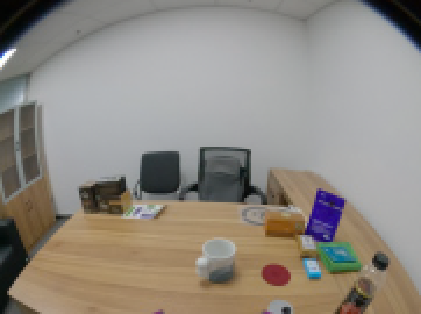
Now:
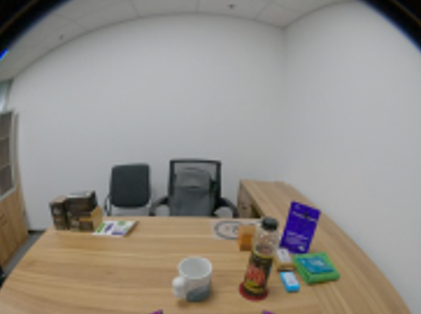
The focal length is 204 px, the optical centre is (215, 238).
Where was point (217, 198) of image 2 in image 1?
[247, 186]
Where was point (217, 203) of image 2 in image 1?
[247, 190]
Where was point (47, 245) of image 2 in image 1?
[75, 227]
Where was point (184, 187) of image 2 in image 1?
[214, 173]
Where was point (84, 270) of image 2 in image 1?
[112, 250]
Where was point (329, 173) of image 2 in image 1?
[356, 164]
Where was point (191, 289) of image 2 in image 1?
[214, 269]
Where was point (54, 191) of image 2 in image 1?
[83, 177]
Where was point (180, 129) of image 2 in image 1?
[209, 117]
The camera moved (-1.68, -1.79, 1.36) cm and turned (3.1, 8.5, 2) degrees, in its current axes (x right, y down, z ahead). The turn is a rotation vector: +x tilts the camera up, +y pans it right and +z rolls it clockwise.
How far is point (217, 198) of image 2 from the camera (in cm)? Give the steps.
In image 1: (247, 186)
Lens distortion: small
Without the rotation = (247, 186) rotated by (-3.1, -8.5, -2) degrees = (215, 198)
Parallax in x = 215 − 217 = -2 px, too small to triangulate
Estimated depth ≈ 163.8 cm
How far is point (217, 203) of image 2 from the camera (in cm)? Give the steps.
In image 1: (247, 190)
Lens distortion: small
Without the rotation = (247, 190) rotated by (-3.1, -8.5, -2) degrees = (215, 201)
Parallax in x = 215 − 217 = -2 px, too small to triangulate
Estimated depth ≈ 165.4 cm
